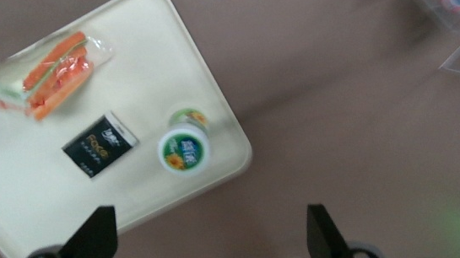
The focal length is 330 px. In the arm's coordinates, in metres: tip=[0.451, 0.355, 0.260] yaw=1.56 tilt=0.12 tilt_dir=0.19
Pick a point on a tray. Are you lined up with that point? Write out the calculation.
Tray: pixel (29, 180)
Where the gripper would land: (223, 87)
Offset right in the image ≈ -0.265 m
Offset up in the image ≈ -0.121 m
Image right, in the arm's axes = (cos(yaw), sin(yaw)) = (cos(1.56), sin(1.56)) = (0.011, 1.000)
Image up, in the arm's axes = (-sin(yaw), cos(yaw)) = (-1.000, 0.011)
Move = offset right × image right + offset up × image up = -0.265 × (0.011, 1.000) + (-0.121) × (-1.000, 0.011) = (0.118, -0.266) m
Goal = tip + move = (0.451, 0.355) + (0.118, -0.266) = (0.569, 0.089) m
Distance to move = √(0.118² + (-0.266)²) = 0.291 m
Lined up (within 0.02 m)? 0.291 ≥ 0.02, so no
